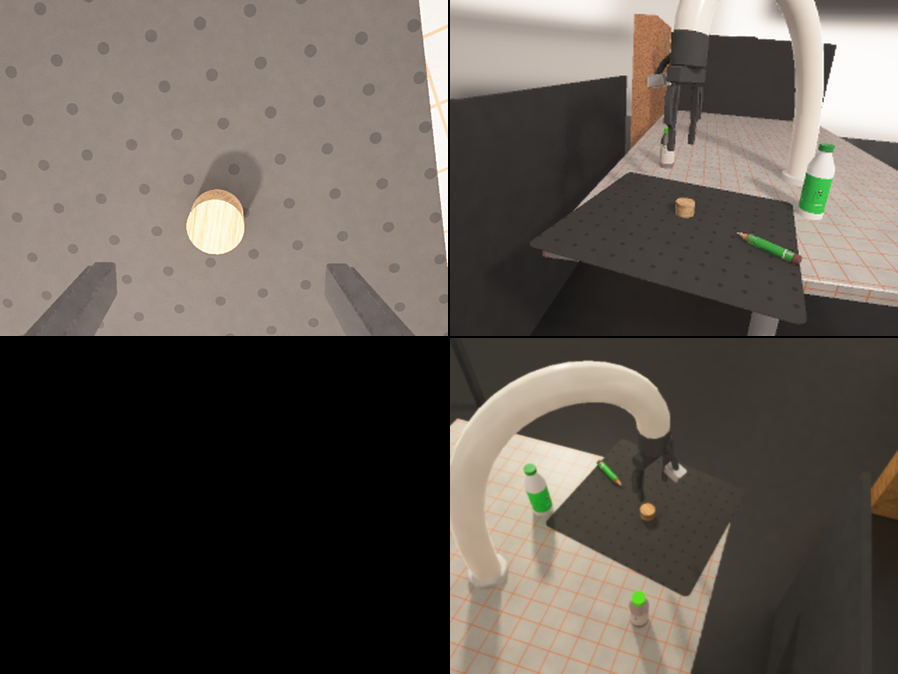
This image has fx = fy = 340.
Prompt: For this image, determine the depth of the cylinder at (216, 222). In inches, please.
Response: 9.3

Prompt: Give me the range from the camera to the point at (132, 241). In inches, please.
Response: 10.7

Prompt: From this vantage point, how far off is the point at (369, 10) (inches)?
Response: 9.0

